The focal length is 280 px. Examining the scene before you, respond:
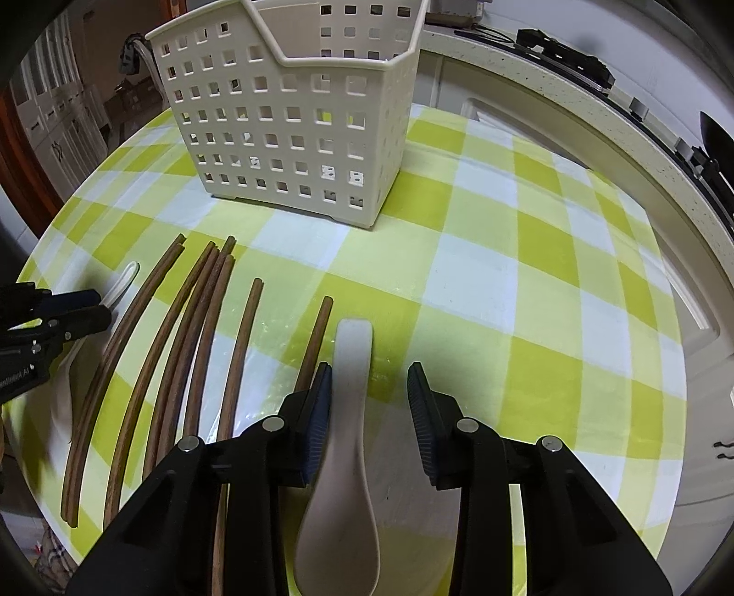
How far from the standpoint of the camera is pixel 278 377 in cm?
13.1

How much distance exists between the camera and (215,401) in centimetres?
12.2

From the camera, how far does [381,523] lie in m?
0.100

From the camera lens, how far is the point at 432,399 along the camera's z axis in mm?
93

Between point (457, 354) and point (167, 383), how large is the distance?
0.157m

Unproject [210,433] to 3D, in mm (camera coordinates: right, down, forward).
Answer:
(-79, 64, 114)

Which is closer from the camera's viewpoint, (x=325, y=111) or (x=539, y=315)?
(x=325, y=111)

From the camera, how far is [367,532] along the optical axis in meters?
0.091

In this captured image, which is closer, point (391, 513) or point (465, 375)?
point (391, 513)

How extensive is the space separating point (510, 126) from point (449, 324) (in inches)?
16.12

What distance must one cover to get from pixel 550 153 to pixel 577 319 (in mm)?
245

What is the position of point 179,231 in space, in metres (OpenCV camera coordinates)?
(-0.145, -0.055, 0.176)

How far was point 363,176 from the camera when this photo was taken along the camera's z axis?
0.140 metres

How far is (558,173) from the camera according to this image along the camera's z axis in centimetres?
24.1

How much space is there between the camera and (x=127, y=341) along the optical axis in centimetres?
13.2

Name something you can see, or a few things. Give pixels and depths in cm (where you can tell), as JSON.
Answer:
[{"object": "white counter", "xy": [573, 91]}, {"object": "chopsticks", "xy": [208, 332], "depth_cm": 13.7}, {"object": "cream perforated utensil basket", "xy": [294, 109], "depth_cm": 11.2}]

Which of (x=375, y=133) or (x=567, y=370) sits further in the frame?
(x=567, y=370)

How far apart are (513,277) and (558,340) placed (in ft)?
0.167
